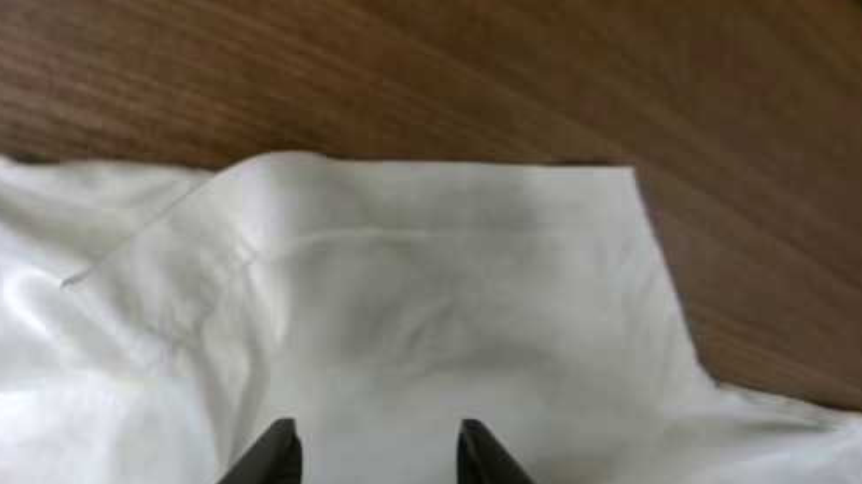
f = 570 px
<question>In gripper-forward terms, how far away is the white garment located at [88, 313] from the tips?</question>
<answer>0.036 meters.</answer>
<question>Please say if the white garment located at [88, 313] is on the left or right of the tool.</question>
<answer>Left.</answer>
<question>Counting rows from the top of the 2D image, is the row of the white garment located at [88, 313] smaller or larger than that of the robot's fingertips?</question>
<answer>Smaller.</answer>
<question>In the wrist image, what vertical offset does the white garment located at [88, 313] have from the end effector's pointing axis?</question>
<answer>0.003 meters up.</answer>
